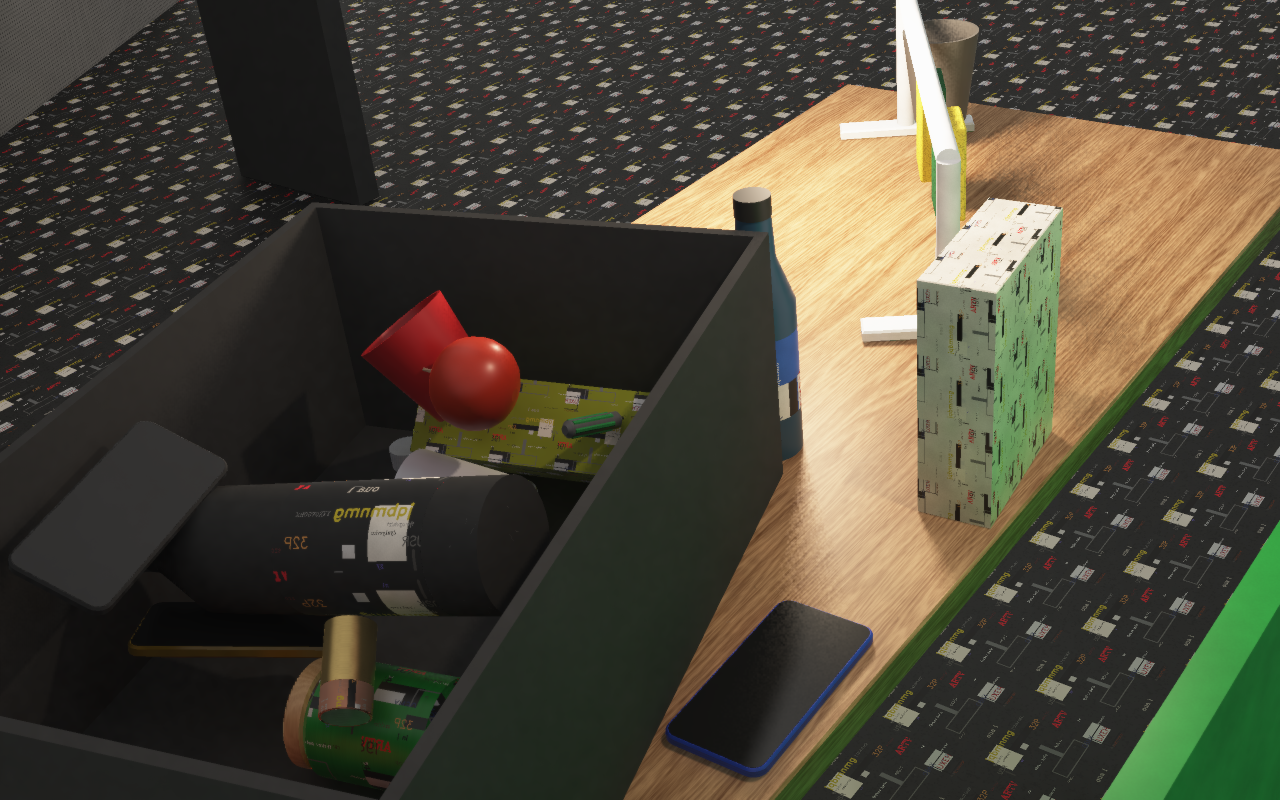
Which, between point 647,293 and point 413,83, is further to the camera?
point 413,83

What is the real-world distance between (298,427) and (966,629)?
1.31 m

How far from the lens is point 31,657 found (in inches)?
39.48

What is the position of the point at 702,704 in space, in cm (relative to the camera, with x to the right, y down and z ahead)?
(4.2, 20.4, 101.2)

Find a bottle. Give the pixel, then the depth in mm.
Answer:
(361, 547), 933 mm

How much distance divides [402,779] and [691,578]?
390 mm

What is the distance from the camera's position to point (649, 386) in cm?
123.9

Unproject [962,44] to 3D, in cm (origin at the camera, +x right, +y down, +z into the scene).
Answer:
(36.3, -40.0, 170.0)

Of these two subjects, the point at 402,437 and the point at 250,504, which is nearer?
the point at 250,504

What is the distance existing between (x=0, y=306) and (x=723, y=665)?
3.04 m

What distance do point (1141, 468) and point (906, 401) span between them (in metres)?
1.41

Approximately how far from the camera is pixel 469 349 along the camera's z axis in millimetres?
1079

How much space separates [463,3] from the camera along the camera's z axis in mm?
5382

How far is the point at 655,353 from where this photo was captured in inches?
48.00

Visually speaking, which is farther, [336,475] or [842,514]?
[336,475]

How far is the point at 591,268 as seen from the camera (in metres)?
1.20

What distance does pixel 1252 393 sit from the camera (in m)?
2.75

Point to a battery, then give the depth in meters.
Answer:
[348, 671], 0.922 meters

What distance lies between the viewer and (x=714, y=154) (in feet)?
13.00
